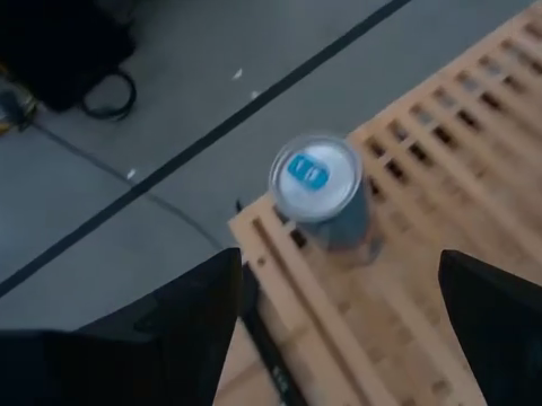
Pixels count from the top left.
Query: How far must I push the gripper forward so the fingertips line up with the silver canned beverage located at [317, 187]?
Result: 9 cm
